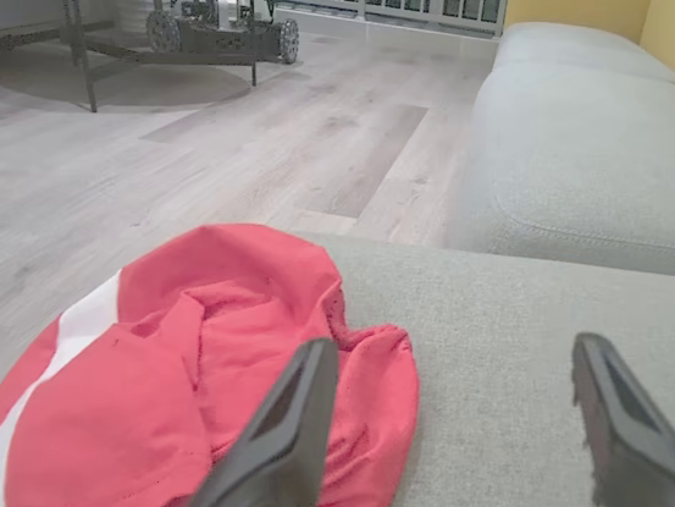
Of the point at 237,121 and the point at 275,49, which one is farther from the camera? the point at 275,49
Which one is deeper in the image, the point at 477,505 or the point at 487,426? the point at 487,426
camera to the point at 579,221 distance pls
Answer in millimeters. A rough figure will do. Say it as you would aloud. six hundred thirty-three millimetres
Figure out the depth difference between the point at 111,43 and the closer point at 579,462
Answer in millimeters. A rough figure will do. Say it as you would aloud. two thousand four hundred sixty-one millimetres
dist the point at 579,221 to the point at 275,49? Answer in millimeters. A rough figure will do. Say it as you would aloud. two thousand six hundred thirty-nine millimetres
